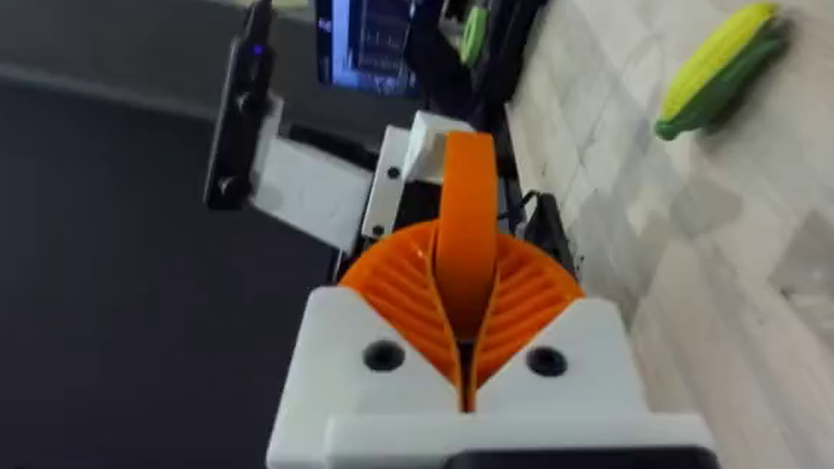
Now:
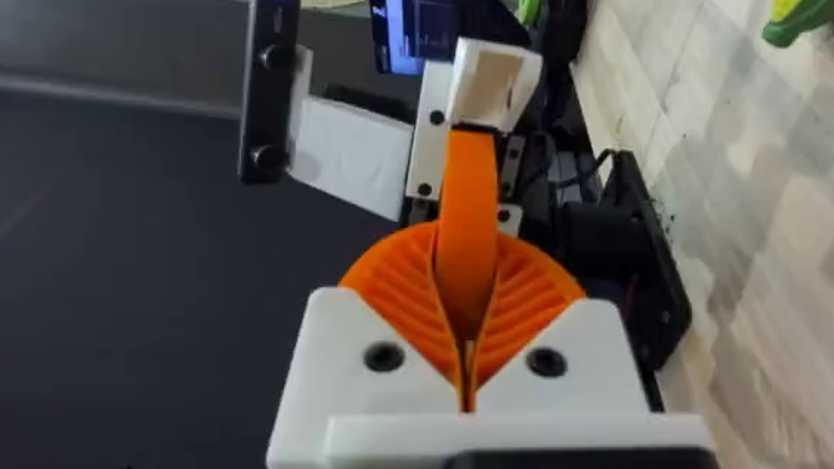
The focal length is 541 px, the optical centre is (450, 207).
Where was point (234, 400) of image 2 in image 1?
[143, 406]
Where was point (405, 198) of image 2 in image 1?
[360, 236]
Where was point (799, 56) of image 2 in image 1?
[681, 146]
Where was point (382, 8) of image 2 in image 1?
[328, 21]
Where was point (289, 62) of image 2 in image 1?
[260, 107]
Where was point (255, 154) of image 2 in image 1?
[223, 184]
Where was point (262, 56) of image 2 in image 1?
[238, 101]
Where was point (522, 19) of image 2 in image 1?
[465, 59]
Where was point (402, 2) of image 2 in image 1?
[349, 18]
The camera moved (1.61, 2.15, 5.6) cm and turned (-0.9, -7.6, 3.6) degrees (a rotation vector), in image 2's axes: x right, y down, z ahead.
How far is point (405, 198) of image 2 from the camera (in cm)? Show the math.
In image 1: (360, 236)
Lens distortion: small
Corrected for the turn = (360, 236) rotated by (0.9, 7.6, -3.6) degrees = (434, 230)
Disparity in y = 230 − 198 = 32 px
Pixels from centre = 230 − 207 = 23 px
Depth = (focal length × move down − pixels from centre × move ahead) / disparity = (541 × 2.15 − 23 × 5.6) / 32 = (1163.15 − 128.8) / 32 = 1034.35 / 32 = 32.3 cm
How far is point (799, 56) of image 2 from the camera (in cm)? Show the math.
In image 1: (681, 146)
Lens distortion: small
Corrected for the turn = (681, 146) rotated by (0.9, 7.6, -3.6) degrees = (767, 115)
Disparity in y = 115 − 56 = 59 px
Pixels from centre = 115 − 207 = -92 px
Depth = (focal length × move down − pixels from centre × move ahead) / disparity = (541 × 2.15 − (-92) × 5.6) / 59 = (1163.15 − (-515.2)) / 59 = 1678.35 / 59 = 28.4 cm
